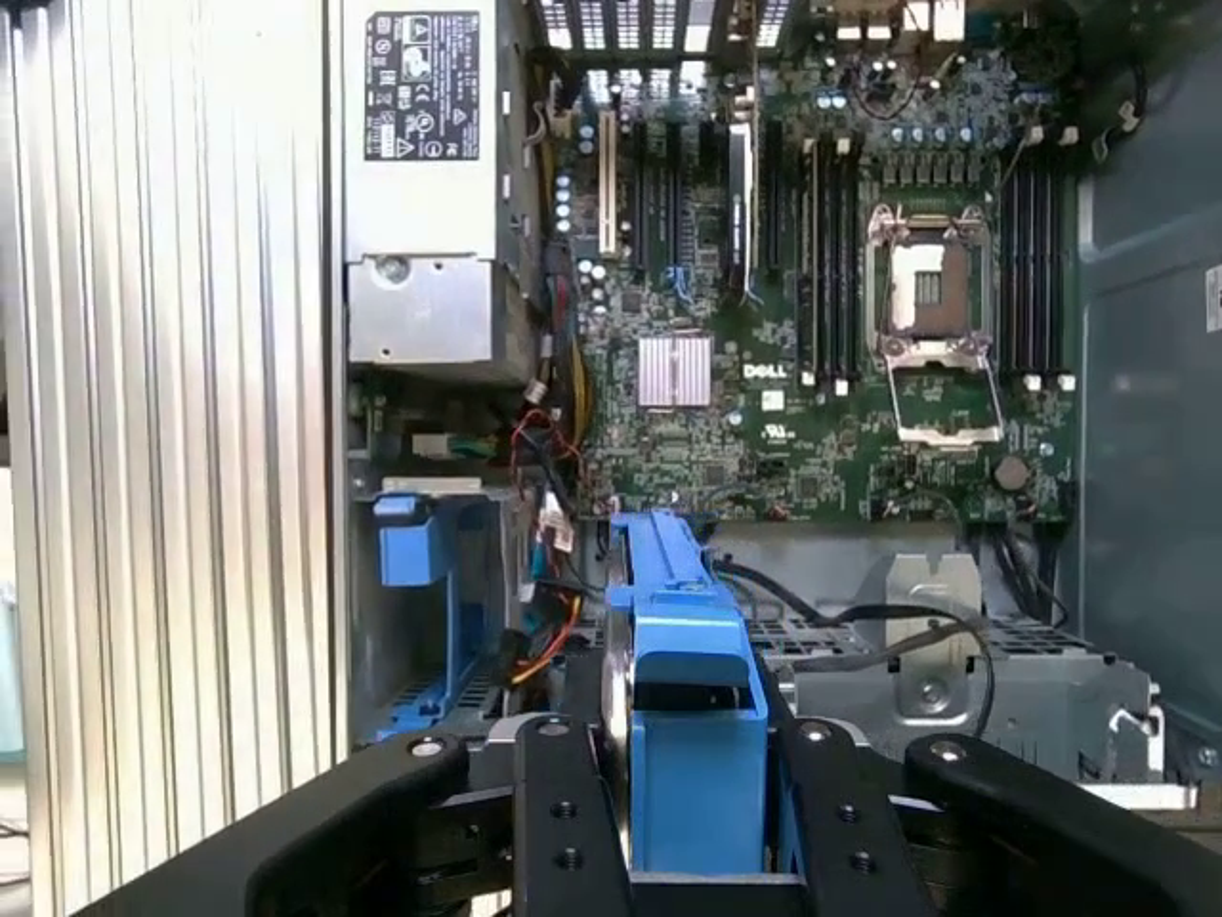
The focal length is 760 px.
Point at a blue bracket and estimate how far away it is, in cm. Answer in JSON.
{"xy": [697, 755], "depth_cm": 11.0}
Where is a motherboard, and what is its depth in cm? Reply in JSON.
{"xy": [825, 239], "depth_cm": 45.9}
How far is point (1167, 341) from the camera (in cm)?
38.6
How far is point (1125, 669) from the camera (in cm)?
33.9
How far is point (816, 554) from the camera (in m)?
0.484
